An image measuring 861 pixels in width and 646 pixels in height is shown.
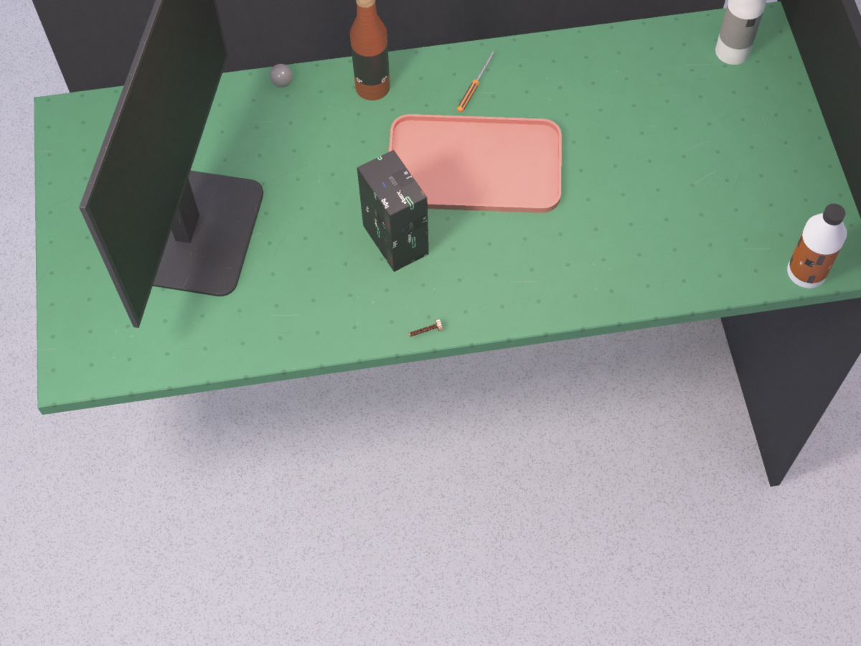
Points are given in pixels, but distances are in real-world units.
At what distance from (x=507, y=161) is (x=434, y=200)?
0.143 m

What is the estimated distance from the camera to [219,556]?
106.94 inches

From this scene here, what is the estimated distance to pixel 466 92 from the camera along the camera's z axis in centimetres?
221.1

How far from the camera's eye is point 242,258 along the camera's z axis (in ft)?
6.771

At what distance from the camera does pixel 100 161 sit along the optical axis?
161.4 centimetres

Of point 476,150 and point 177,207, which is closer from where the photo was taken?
point 177,207

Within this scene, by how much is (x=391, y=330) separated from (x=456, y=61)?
537 millimetres

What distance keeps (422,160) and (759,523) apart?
1.142 m

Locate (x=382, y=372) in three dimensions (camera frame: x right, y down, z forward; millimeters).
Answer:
(-107, 111, 2913)

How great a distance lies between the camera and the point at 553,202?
6.936 ft

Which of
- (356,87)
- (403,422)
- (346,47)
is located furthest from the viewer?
(403,422)

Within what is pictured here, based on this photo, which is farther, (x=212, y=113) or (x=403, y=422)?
(x=403, y=422)

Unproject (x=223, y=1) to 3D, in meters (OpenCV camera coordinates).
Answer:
(-0.391, -0.606, 2.459)

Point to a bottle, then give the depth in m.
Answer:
[818,247], 1.937 m

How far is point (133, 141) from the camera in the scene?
1713mm

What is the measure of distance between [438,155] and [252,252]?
35.0cm

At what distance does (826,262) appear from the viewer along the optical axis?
1.968 meters

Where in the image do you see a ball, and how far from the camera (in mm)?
(280,75), 2203 mm

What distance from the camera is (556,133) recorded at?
85.76 inches
